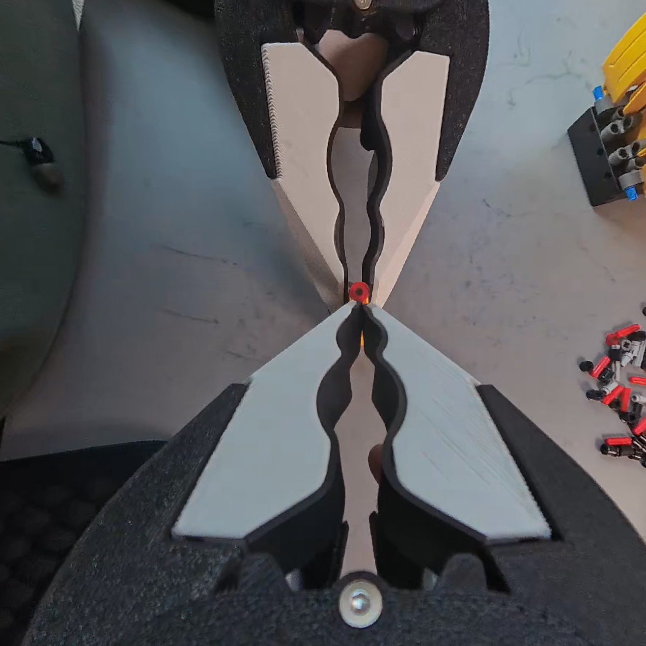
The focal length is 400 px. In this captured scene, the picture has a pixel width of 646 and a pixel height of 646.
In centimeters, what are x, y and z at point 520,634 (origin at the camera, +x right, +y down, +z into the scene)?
(2.5, 3.9, 4.4)

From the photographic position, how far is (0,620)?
8.17 inches

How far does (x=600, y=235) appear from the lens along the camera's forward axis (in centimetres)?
25.2

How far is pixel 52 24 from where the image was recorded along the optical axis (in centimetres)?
23.4

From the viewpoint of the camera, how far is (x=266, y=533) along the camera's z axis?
0.207 ft

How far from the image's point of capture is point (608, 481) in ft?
0.759

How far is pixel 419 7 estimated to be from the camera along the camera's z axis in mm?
133

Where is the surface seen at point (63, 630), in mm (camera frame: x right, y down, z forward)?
(-34, 41, 54)

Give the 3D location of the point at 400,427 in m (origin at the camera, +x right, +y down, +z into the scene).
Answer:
(0.017, 0.023, 0.081)

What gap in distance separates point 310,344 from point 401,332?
27 millimetres

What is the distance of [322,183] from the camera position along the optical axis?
0.491ft

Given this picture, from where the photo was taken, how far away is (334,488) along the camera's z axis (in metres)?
0.070

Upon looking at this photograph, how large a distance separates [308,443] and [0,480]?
0.221 meters

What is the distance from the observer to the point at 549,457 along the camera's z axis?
0.232 feet
